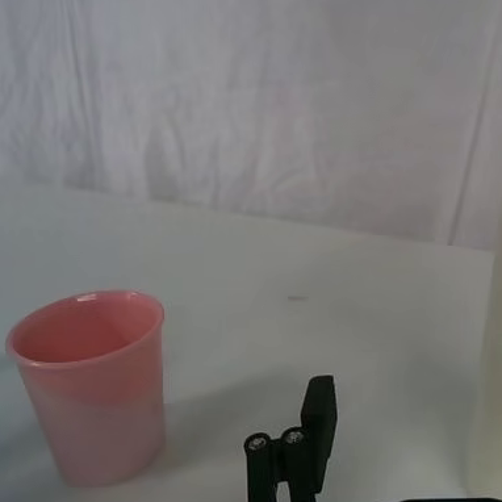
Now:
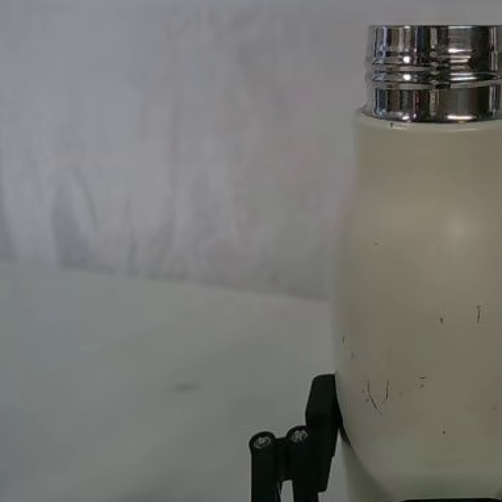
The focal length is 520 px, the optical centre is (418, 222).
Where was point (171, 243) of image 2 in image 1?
[254, 183]
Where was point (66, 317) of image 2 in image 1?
[176, 241]
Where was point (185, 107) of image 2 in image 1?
[274, 56]
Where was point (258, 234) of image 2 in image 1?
[335, 176]
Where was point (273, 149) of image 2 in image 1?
[355, 97]
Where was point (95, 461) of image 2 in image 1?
[238, 347]
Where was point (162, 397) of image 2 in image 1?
[278, 304]
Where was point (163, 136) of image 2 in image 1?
[252, 83]
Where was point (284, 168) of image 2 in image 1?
[363, 115]
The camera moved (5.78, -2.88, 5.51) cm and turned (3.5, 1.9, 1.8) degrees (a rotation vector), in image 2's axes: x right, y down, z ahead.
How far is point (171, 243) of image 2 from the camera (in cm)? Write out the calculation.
Match in image 1: (254, 183)
Lens distortion: small
Corrected for the turn = (254, 183) rotated by (-3.5, -1.9, -1.8) degrees = (235, 220)
Disparity in x = 235 - 171 = 64 px
Pixels from centre = 235 - 418 = -183 px
Depth = (focal length * move right - pixels from centre * move ahead) / disparity = (520 * 5.78 - (-183) * 5.51) / 64 = (3005.6 - (-1008.33)) / 64 = 4013.93 / 64 = 62.7 cm
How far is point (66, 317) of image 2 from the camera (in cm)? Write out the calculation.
Match in image 1: (176, 241)
Lens distortion: too large to triangulate
Depth ≈ 48.7 cm
